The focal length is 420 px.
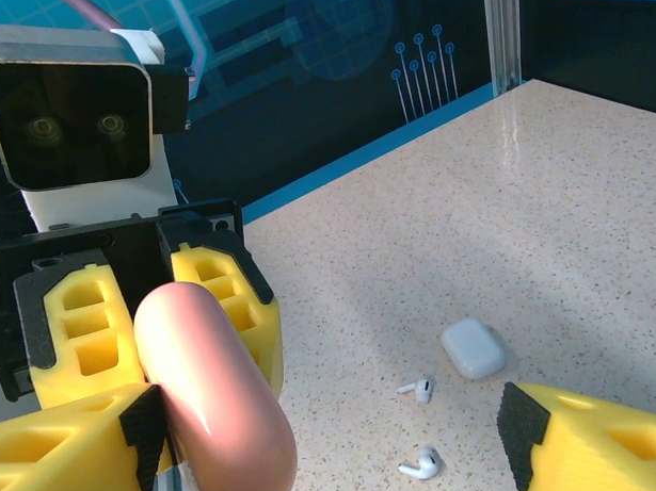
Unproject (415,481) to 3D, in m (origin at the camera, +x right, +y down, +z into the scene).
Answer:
(0.070, 0.190, 0.331)

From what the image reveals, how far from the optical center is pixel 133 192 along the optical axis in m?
0.164

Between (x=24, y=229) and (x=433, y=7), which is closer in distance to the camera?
(x=24, y=229)

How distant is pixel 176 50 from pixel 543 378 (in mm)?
626

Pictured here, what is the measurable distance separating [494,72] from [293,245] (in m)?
0.526

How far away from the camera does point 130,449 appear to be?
77 mm

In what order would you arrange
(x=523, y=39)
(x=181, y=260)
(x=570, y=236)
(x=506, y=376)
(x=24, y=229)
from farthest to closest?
1. (x=523, y=39)
2. (x=570, y=236)
3. (x=506, y=376)
4. (x=24, y=229)
5. (x=181, y=260)

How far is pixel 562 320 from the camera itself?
1.291 feet

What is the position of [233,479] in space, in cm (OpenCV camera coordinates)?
(-1.8, 4.6, 8.0)

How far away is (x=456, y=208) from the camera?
0.562 m

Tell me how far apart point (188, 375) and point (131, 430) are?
15 mm

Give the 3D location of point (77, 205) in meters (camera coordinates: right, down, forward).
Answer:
(-0.095, -0.015, 0.157)

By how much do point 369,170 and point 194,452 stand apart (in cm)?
65.0

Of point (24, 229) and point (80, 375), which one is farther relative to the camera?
point (24, 229)

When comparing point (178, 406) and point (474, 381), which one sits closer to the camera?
point (178, 406)

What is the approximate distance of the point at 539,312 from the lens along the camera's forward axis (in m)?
0.407

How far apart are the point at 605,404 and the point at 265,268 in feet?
1.773

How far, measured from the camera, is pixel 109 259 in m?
0.155

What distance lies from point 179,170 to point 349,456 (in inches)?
20.96

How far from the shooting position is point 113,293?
12.4 cm

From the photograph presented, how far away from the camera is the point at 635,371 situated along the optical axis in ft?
1.112

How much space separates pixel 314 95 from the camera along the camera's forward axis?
2.346ft

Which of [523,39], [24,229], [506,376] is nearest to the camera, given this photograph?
[24,229]
